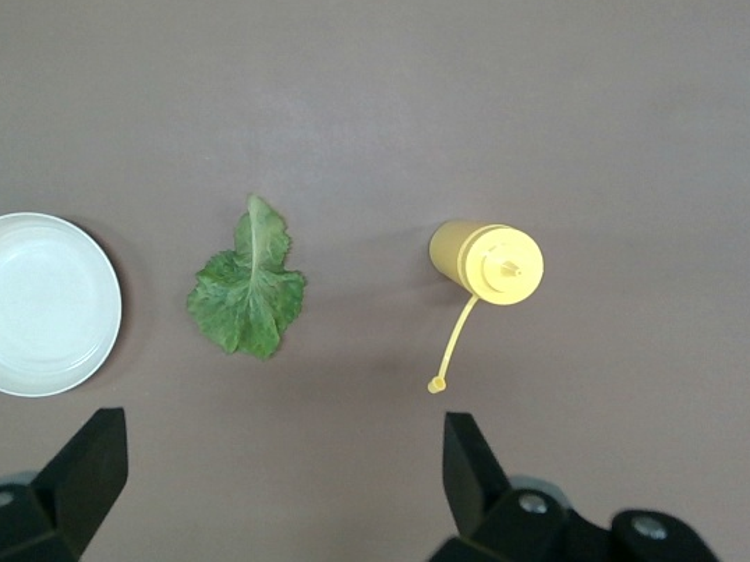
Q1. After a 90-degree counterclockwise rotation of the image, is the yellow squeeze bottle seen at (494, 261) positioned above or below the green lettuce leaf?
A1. above

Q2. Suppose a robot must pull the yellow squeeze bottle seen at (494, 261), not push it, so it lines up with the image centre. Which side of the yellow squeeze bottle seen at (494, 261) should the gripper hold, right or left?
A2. left

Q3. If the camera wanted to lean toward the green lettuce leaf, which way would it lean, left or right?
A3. left

